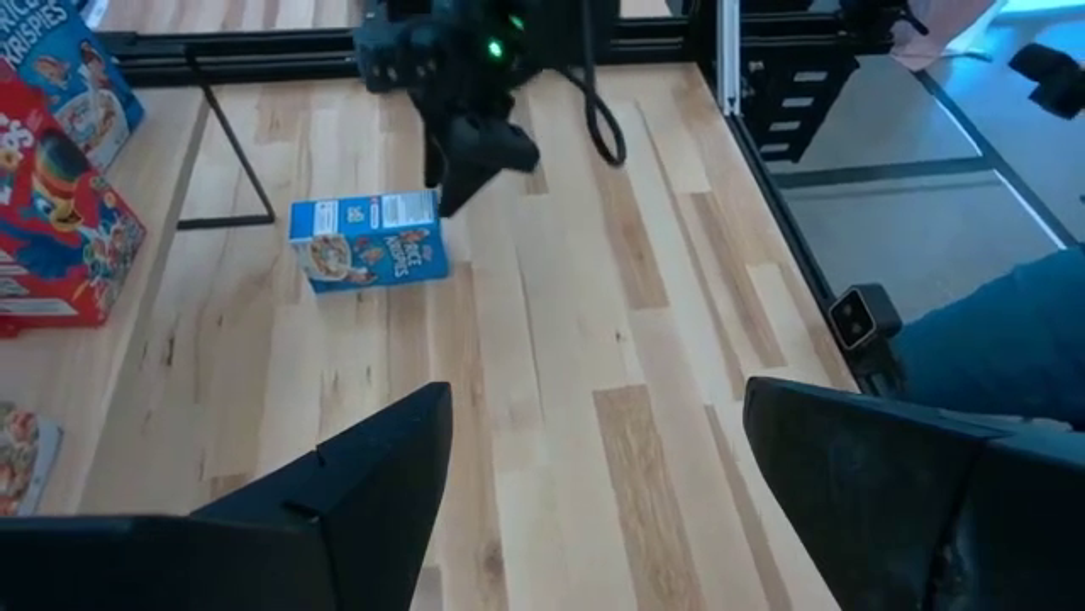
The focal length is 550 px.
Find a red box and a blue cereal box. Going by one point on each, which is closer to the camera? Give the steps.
Red box: at (73, 231), depth ~ 28.0 cm
Blue cereal box: at (367, 243), depth ~ 45.6 cm
Compare the depths: 28.0 < 45.6
Answer: red box
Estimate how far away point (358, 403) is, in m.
0.445
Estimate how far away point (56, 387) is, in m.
0.280
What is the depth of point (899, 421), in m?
0.073
